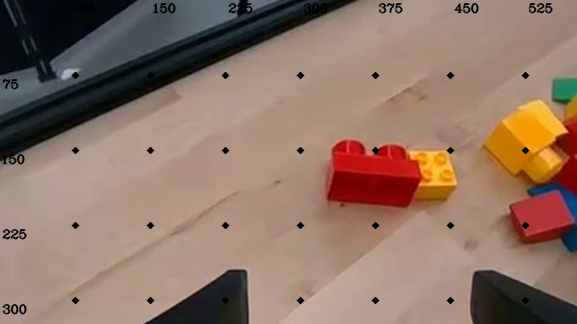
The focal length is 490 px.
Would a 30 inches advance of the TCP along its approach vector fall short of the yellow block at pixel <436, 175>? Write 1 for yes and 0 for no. 0
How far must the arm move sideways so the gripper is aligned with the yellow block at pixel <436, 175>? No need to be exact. Lining my fingers up with the yellow block at pixel <436, 175> takes a sideways move of 3 inches to the right.
